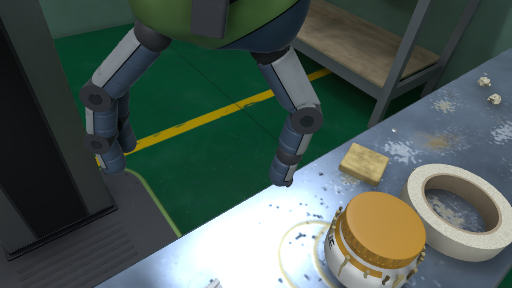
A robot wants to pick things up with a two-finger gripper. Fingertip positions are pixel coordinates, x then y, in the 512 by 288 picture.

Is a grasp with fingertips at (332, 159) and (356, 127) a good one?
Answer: No

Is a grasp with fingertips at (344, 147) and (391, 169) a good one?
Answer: Yes

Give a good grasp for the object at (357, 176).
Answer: [[337, 153], [391, 178]]

